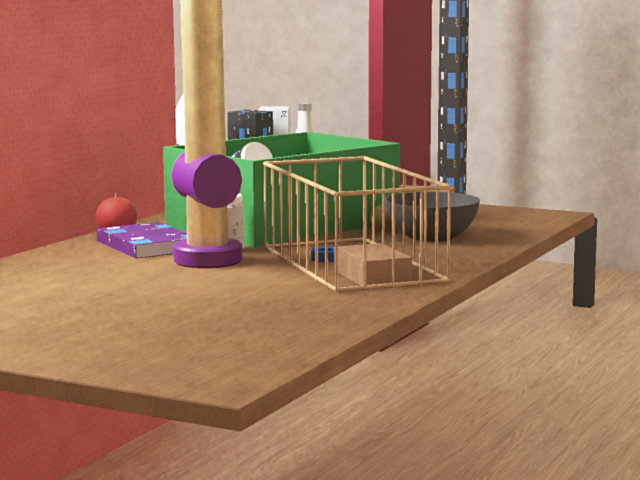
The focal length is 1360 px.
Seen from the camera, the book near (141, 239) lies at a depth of 8.6 ft.
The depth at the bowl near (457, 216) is 8.8 ft.
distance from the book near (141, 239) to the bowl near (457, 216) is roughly 2.0 ft
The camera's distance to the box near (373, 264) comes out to 7.6 ft.
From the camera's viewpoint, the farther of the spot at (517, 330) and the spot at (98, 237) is the spot at (517, 330).
